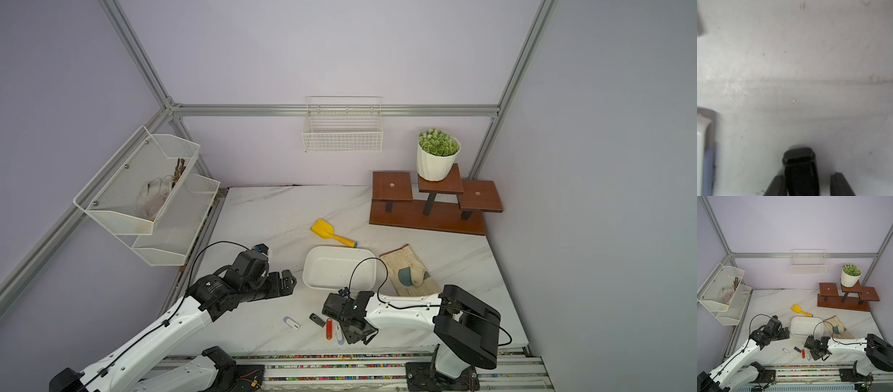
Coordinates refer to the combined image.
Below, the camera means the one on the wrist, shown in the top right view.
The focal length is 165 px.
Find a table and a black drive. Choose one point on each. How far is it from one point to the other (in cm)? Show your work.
Table: at (880, 73), depth ≈ 8.1 cm
Black drive: at (803, 190), depth ≈ 8.6 cm
Gap in the image plane ≈ 6.8 cm
Depth gap = 8.6 - 8.1 = 0.5 cm
Total distance = √(gap in the image plane² + depth gap²) = √(6.8² + 0.5²) = 6.8 cm
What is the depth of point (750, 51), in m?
0.075
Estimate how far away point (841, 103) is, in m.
0.085
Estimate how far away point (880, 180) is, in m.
0.101
